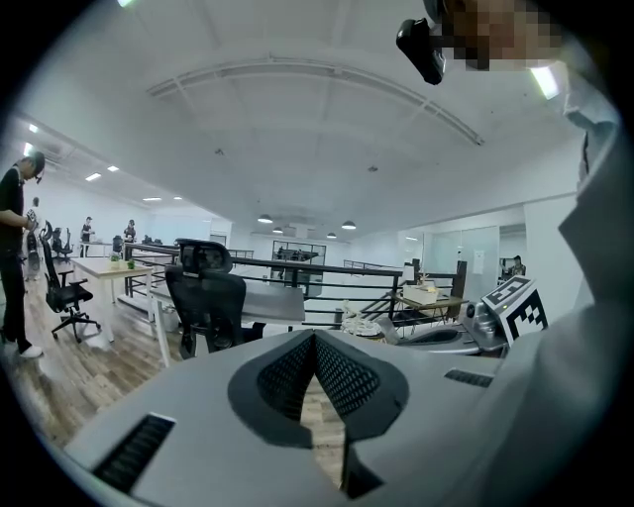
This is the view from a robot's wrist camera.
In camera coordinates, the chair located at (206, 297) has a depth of 0.66m.
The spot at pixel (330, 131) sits 2.26m from the camera.
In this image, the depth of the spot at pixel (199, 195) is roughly 2.88m.
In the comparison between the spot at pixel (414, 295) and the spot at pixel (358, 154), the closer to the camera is the spot at pixel (414, 295).
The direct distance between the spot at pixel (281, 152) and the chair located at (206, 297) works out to 3.29m.
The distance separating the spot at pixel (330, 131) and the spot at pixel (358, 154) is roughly 0.77m.
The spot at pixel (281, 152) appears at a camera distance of 2.86m.
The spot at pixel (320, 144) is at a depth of 2.58m.
